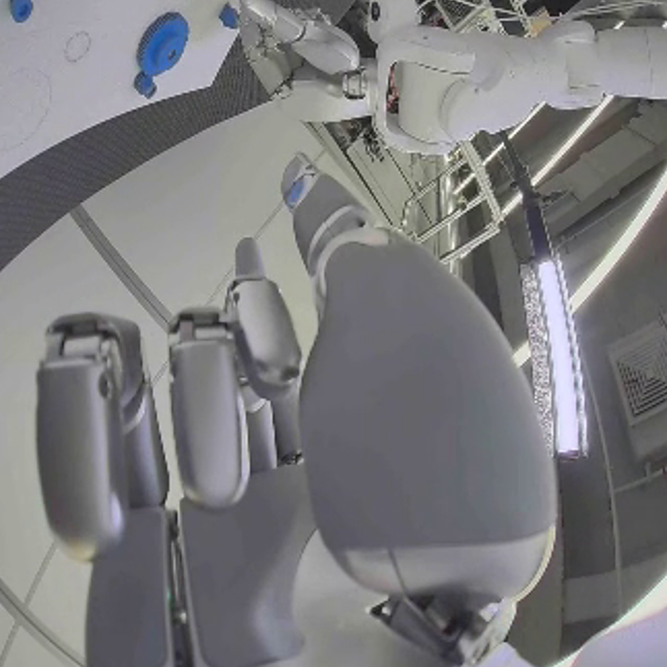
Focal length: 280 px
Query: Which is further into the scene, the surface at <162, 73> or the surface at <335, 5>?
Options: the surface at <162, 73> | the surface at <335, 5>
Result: the surface at <335, 5>
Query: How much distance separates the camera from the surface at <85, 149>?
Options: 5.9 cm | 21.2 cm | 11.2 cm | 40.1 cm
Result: 21.2 cm
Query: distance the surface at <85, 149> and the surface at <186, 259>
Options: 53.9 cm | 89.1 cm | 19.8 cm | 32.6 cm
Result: 89.1 cm
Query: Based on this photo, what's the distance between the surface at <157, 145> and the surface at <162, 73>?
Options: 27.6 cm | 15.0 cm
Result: 15.0 cm
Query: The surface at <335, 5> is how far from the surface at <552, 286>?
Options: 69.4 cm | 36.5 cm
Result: 69.4 cm
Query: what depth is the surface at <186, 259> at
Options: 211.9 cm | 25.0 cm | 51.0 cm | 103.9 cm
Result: 103.9 cm
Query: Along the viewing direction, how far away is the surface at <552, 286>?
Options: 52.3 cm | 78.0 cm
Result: 52.3 cm
